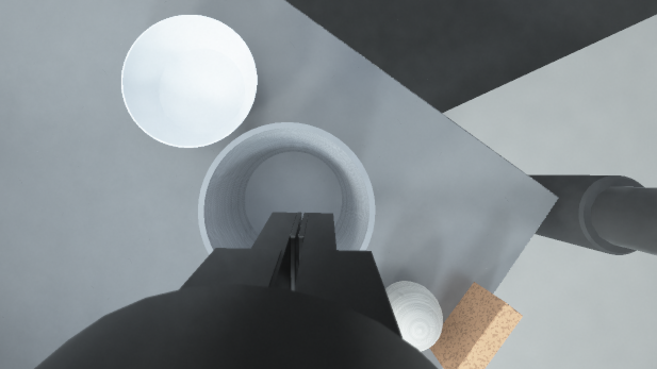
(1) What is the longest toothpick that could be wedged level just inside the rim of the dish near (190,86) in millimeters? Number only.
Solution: 136
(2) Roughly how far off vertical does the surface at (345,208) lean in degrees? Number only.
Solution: 13
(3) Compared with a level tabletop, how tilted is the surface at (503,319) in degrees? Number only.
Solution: 1
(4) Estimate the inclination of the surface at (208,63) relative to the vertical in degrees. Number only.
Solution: 90
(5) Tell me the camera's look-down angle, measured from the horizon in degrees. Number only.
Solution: 86
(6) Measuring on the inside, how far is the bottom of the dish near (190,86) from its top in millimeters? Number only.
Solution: 38
